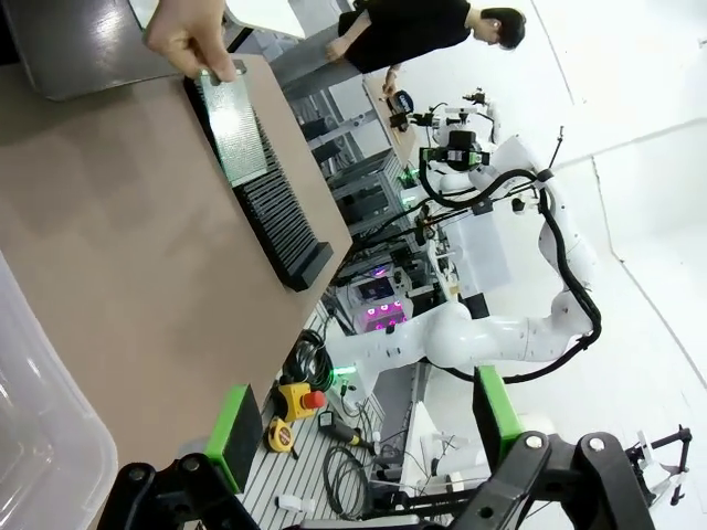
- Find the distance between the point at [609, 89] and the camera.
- That's 3.41 m.
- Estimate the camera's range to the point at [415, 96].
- About 4.00 m from the camera.
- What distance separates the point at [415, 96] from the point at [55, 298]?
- Best guess: 4.24 m.
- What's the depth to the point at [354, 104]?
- I'd say 4.11 m.
